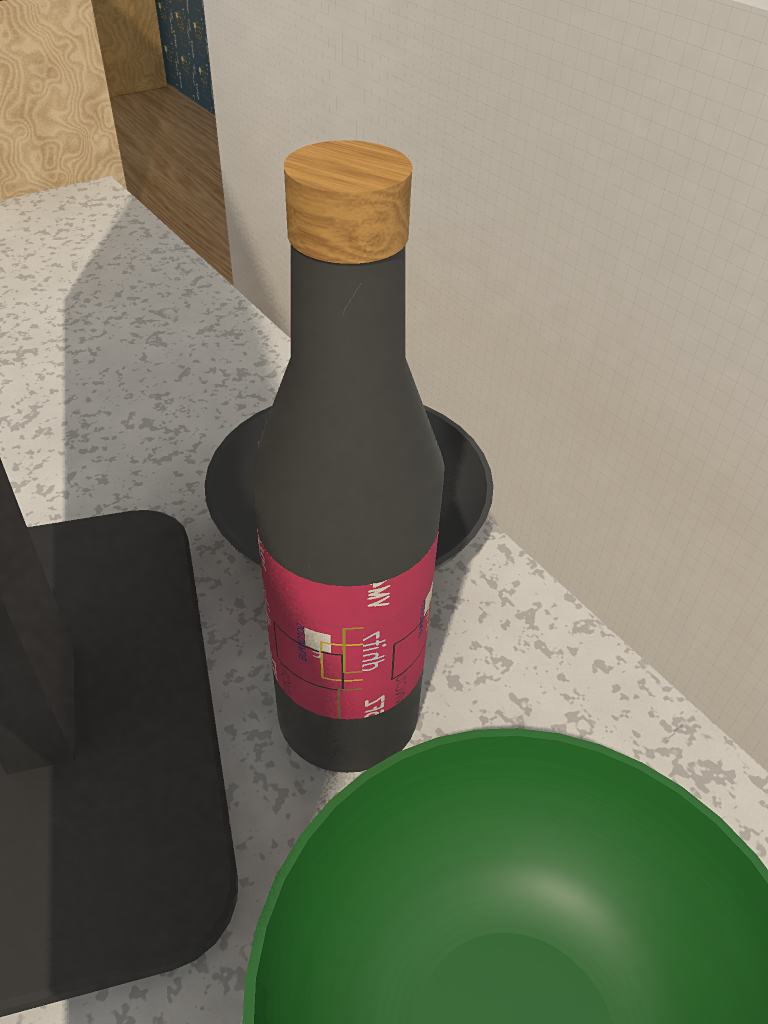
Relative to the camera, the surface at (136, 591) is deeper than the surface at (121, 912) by 10.1 cm.
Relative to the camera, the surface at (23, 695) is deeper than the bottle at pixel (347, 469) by 6.0 cm.
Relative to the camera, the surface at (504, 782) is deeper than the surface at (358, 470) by 6.6 cm.
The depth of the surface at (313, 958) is 26.3 cm.
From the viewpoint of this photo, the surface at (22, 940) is 27.9 cm away.
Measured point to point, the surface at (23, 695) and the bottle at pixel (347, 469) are 15.0 cm apart.
